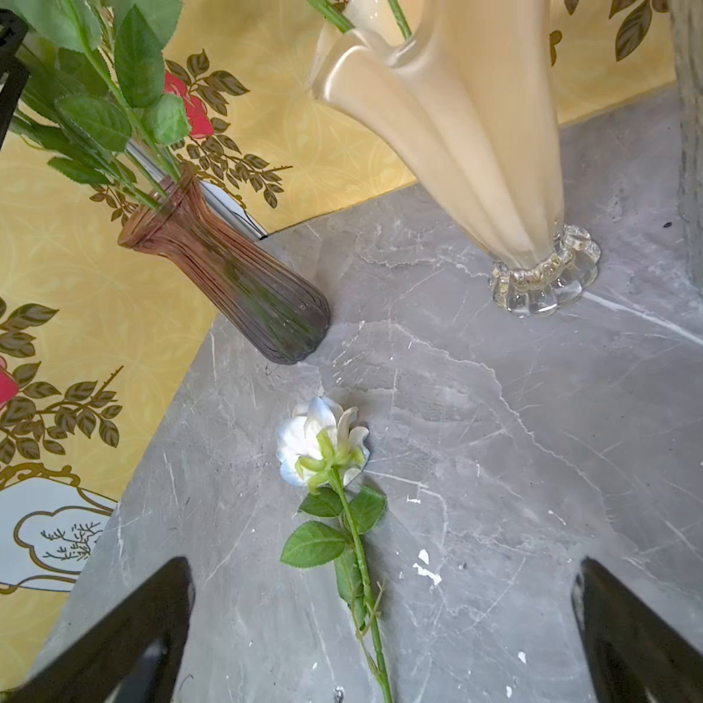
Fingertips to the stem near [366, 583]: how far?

That's about 209 mm.

